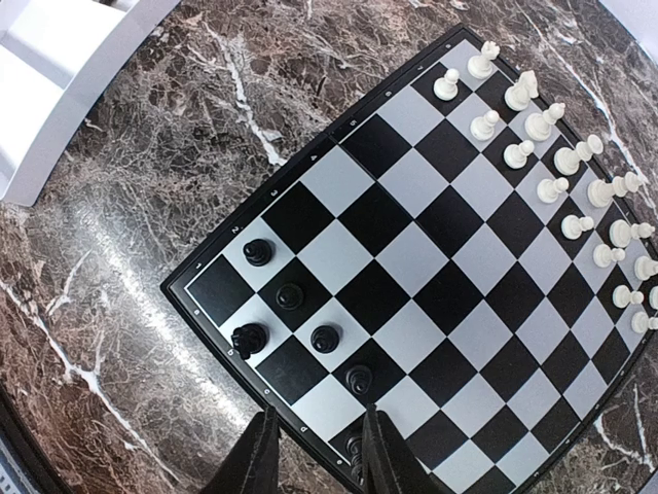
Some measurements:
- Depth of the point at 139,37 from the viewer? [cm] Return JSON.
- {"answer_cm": 23.4}
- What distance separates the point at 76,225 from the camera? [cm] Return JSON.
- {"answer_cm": 23.0}
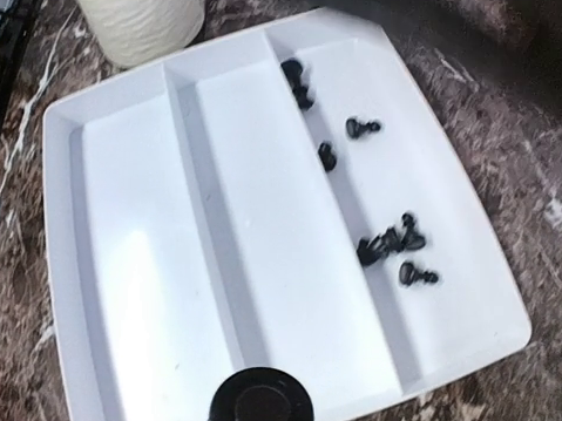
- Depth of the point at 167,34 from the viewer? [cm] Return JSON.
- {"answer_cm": 29.7}
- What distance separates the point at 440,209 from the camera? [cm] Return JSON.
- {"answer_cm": 24.9}
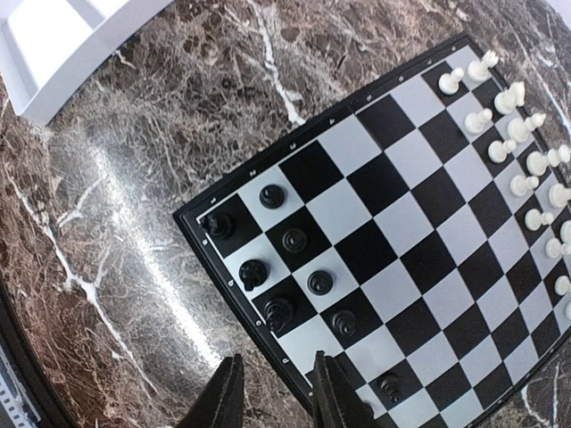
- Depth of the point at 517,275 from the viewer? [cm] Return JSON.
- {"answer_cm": 17.9}
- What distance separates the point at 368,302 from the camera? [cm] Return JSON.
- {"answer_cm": 18.6}
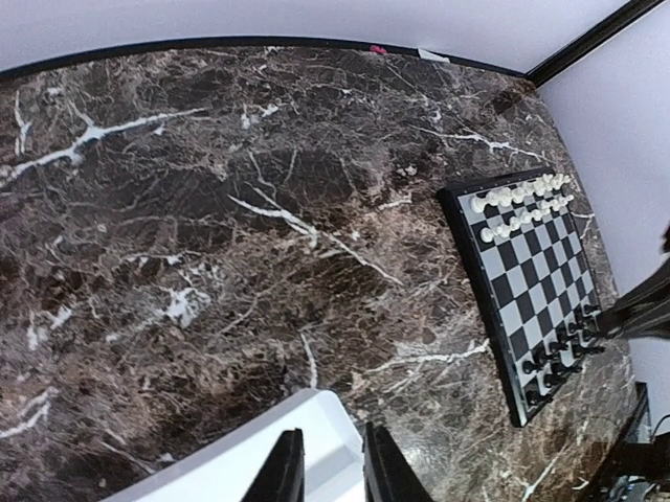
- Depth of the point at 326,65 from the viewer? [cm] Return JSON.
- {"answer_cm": 36.1}
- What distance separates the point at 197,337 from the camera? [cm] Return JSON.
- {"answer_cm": 24.2}
